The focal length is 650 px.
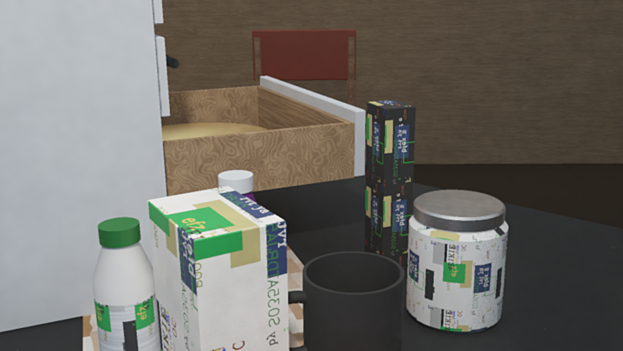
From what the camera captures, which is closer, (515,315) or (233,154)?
(515,315)

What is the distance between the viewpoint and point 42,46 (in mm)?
556

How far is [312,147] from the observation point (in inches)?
27.66

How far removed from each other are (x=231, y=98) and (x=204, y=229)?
57.1cm

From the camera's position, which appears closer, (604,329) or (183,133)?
(604,329)

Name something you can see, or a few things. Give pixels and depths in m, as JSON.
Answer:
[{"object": "jar", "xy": [456, 260], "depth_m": 0.569}, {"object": "mug", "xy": [351, 310], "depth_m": 0.485}, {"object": "bottle", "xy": [124, 290], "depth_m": 0.475}, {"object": "box", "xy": [389, 177], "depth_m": 0.701}]

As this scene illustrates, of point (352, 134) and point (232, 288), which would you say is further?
point (352, 134)

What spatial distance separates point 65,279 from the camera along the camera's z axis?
61.4 cm

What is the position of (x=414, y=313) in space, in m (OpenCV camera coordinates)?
(0.097, 0.128, 0.610)

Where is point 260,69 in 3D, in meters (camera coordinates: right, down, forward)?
(-0.209, -0.433, 2.662)

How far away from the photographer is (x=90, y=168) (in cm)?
59.8

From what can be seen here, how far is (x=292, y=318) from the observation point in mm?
621

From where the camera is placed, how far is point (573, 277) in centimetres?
70.5

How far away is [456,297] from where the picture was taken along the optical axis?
1.897 ft

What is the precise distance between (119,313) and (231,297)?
0.357 feet

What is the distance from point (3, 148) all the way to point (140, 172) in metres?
0.119

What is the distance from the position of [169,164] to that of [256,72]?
206.3 cm

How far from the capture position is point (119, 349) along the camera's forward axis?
0.488 meters
